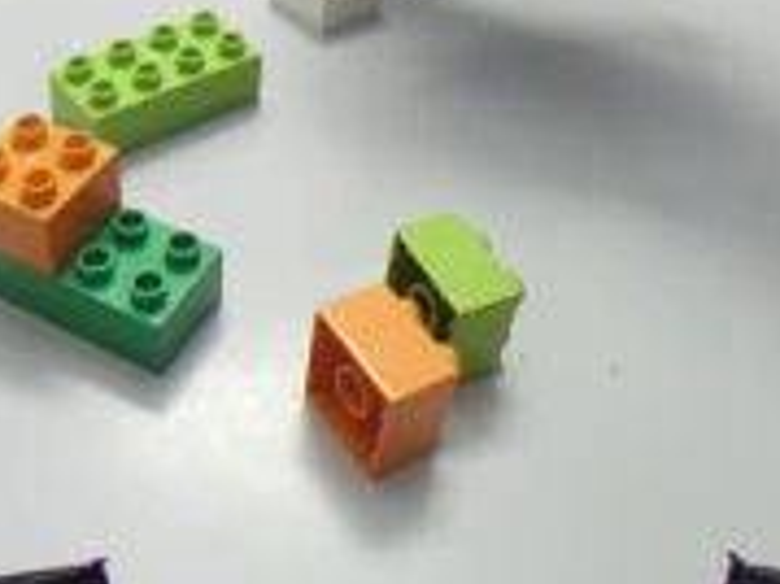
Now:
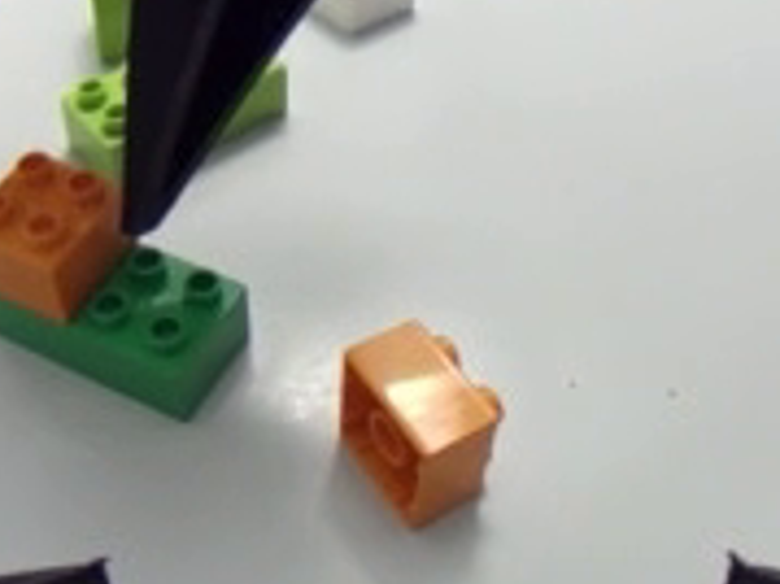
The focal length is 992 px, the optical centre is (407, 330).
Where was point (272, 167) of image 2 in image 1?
[247, 147]
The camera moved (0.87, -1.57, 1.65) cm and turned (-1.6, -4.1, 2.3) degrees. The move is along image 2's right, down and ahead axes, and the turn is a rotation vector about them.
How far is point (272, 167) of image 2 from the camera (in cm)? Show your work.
Match in image 1: (247, 147)
Lens distortion: small
Without the rotation = (247, 147) rotated by (1.6, 4.1, -2.3) degrees = (311, 125)
Disparity in y = 125 - 167 = -42 px
Pixels from centre = 125 - 330 = -205 px
Depth = (focal length * move down - pixels from centre * move ahead) / disparity = (992 * (-1.57) - (-205) * 1.65) / (-42) = (-1557.44 - (-338.25)) / (-42) = -1219.19 / (-42) = 29.0 cm
